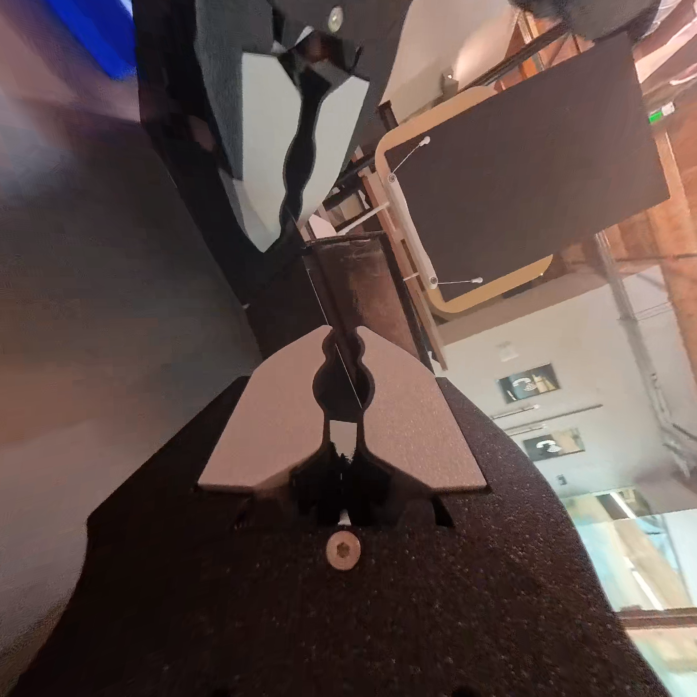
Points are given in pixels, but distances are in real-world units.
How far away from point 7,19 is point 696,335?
5.311 m

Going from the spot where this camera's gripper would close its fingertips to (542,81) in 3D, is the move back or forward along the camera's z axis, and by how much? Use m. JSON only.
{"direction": "forward", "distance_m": 0.345}

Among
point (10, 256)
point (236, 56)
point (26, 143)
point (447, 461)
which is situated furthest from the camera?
point (26, 143)

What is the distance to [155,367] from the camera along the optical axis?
0.557 ft

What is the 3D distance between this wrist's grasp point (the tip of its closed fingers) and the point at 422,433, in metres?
0.077

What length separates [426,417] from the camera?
0.081 meters

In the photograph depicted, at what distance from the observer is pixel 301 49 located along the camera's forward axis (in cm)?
12.4

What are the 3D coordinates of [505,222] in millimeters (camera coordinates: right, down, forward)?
(281, -226, 524)

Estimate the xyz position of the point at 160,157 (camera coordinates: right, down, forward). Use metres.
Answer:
(-0.139, -0.142, 0.217)

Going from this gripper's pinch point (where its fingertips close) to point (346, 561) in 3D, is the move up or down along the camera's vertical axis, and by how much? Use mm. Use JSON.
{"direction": "down", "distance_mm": 47}

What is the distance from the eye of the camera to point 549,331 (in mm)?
4283

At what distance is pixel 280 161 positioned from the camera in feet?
0.418

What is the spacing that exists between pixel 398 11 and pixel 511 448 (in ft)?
0.527

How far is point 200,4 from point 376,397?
0.116 m

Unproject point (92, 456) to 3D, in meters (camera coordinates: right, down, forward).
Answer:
(-0.113, 0.047, 0.129)

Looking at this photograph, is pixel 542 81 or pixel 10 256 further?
pixel 542 81

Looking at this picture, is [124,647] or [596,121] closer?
[124,647]

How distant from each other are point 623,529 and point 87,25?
6.415m

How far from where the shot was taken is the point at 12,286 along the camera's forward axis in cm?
12.5

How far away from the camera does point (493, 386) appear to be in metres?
4.664

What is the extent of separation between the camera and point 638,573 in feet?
13.592

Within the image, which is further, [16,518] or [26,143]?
[26,143]

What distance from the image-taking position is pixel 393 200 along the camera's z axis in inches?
20.33

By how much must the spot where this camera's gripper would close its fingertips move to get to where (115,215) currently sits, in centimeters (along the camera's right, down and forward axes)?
(-14.4, -7.5, 3.8)

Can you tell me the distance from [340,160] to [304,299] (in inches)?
2.92

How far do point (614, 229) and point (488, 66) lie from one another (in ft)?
9.656

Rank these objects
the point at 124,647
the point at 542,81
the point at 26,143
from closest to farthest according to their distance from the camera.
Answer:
the point at 124,647
the point at 26,143
the point at 542,81
